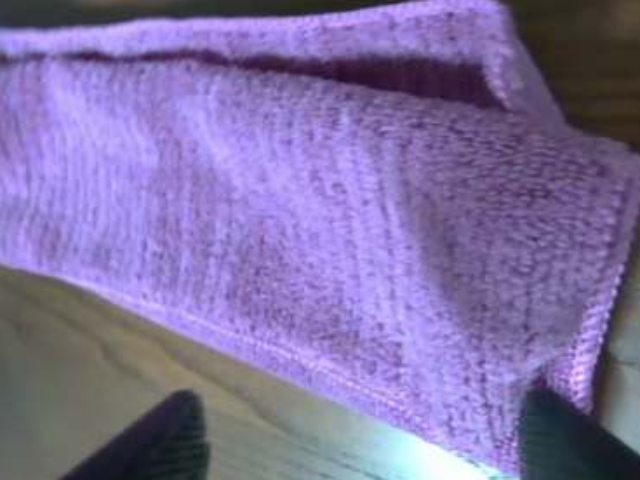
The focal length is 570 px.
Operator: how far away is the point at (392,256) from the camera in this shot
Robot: 5.3 inches.
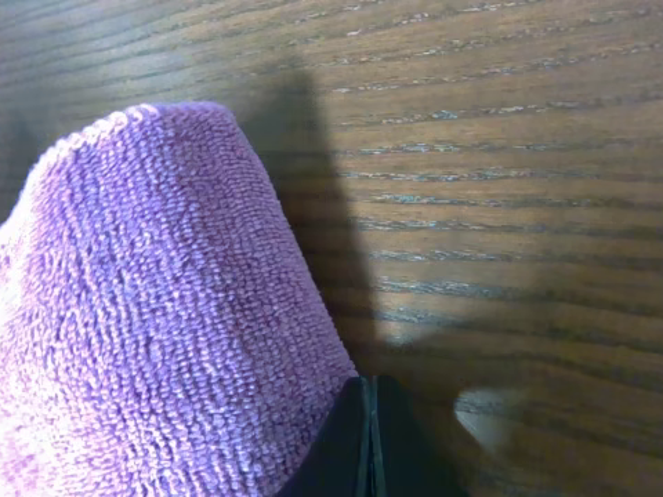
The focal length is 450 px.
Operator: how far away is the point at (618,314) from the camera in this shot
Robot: 3.0 inches.
